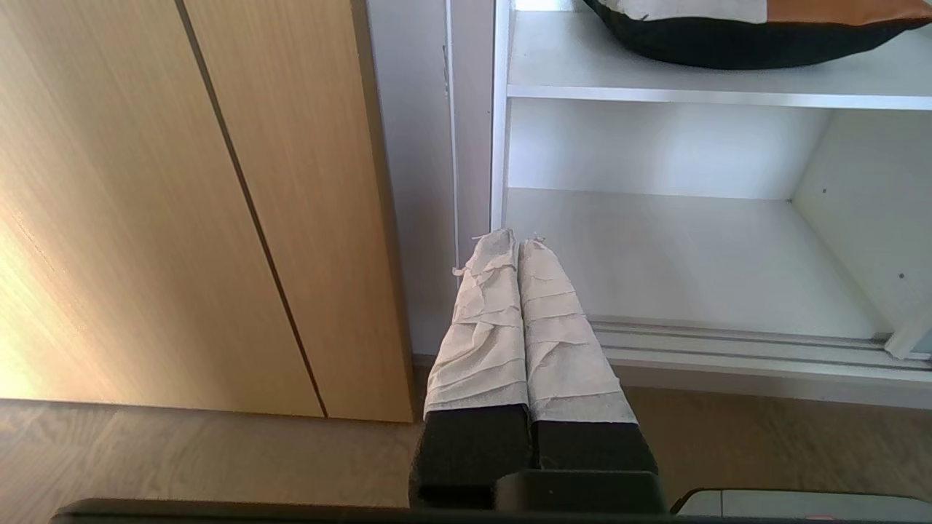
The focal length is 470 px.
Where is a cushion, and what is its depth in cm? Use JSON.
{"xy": [707, 33], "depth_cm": 65.1}
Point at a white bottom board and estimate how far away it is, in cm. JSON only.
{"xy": [678, 260], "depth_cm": 105.2}
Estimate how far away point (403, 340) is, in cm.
63.2
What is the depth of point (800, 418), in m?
0.85
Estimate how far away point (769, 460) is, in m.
0.78
